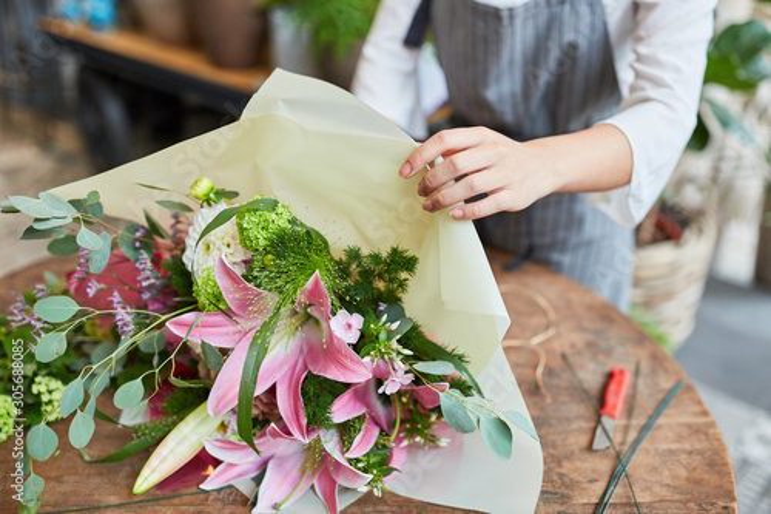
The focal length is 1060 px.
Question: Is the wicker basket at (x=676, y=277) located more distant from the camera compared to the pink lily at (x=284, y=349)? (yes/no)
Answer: yes

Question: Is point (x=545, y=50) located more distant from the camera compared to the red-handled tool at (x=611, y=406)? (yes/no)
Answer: yes

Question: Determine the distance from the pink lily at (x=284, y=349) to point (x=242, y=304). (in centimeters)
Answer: roughly 5.9 cm

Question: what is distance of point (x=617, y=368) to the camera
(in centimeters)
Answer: roughly 126.0 cm

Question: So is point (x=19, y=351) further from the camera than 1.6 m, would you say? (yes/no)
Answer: no

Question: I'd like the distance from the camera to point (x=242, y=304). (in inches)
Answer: roughly 40.0 in

